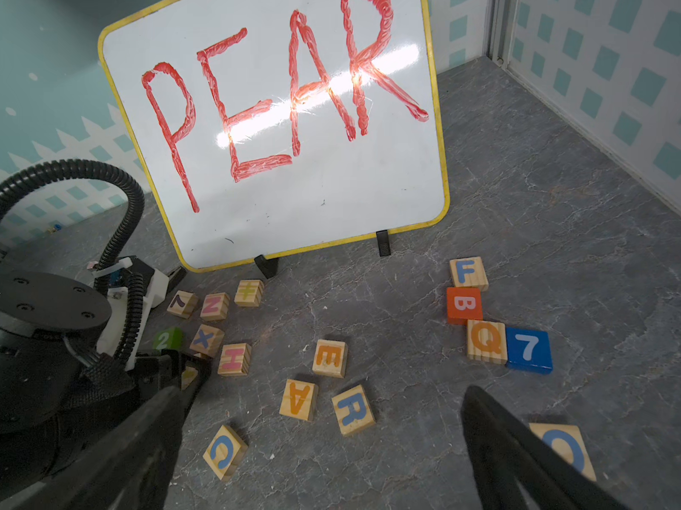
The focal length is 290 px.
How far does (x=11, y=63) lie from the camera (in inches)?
17.08

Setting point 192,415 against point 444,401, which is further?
point 192,415

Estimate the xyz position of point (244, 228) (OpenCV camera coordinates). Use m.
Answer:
(-0.126, -0.033, 0.366)

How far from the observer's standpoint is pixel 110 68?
1.041 feet

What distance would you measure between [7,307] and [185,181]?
24.9 centimetres

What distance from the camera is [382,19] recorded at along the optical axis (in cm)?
28.3

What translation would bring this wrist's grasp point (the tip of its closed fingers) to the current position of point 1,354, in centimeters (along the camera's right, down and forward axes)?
(-16.9, 0.0, 4.1)

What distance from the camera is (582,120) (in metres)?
0.41

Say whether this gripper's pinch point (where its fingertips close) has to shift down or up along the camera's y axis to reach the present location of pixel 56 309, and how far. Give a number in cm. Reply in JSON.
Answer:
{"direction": "up", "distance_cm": 1.9}

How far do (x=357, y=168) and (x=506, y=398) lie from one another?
0.25 meters

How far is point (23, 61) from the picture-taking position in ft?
1.43

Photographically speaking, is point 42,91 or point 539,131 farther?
point 42,91

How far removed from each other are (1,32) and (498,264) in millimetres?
779

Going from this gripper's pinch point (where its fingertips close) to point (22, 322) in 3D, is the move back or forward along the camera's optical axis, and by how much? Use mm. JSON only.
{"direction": "forward", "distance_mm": 41}

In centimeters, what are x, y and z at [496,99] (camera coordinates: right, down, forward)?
(23.9, -22.5, 45.0)

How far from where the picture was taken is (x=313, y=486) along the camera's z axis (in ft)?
0.82

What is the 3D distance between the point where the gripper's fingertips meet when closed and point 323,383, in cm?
21.0

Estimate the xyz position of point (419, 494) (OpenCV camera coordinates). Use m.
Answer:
(0.060, 0.172, 0.230)

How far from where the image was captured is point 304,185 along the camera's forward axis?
0.34m

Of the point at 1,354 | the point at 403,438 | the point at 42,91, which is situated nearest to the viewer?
the point at 1,354

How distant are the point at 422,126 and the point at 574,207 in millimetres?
184

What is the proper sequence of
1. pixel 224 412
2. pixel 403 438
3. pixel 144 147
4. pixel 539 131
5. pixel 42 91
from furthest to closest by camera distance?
1. pixel 42 91
2. pixel 539 131
3. pixel 144 147
4. pixel 224 412
5. pixel 403 438

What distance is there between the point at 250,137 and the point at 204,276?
8.20 inches

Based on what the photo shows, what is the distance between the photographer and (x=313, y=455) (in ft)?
0.86

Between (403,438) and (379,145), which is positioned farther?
(379,145)

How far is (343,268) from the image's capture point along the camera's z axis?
14.16 inches

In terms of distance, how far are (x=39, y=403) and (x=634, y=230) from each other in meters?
0.49
